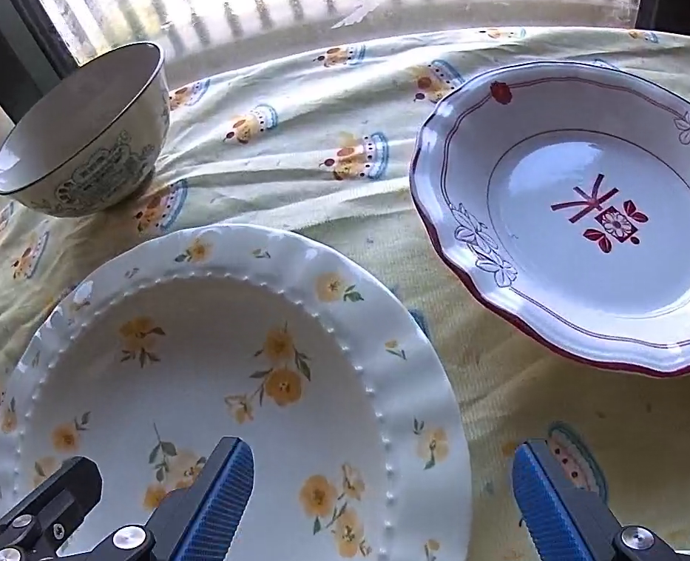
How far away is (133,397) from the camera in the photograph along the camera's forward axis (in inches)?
7.12

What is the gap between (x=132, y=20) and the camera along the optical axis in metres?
1.658

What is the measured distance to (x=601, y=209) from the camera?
18.7cm

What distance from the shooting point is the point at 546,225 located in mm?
189

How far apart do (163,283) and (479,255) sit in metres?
0.126

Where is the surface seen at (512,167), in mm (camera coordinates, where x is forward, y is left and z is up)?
(208, -80, 57)

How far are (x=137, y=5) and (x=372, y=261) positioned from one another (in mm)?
2085

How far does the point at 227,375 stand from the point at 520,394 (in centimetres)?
11.5

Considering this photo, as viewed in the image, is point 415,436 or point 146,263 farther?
point 146,263

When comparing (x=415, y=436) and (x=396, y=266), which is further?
(x=396, y=266)

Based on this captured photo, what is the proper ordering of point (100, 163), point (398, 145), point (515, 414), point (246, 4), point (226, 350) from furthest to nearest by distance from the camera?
point (246, 4) → point (398, 145) → point (100, 163) → point (226, 350) → point (515, 414)

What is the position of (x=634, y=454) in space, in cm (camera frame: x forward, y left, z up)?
(13.6, -10.7, -6.3)

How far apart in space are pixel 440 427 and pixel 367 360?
3.2cm

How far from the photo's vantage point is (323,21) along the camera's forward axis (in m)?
1.749

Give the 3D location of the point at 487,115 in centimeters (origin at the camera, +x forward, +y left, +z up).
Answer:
(20.6, -6.8, 8.2)

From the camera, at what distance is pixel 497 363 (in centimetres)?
16.7

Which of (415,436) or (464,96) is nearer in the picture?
(415,436)

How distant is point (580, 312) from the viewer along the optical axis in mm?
155

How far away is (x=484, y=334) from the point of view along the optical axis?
0.175 metres

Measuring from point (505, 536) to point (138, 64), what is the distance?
314 millimetres

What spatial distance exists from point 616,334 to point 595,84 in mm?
148

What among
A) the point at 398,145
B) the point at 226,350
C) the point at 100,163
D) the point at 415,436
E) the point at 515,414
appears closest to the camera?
the point at 415,436

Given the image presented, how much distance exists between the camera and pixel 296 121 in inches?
10.45
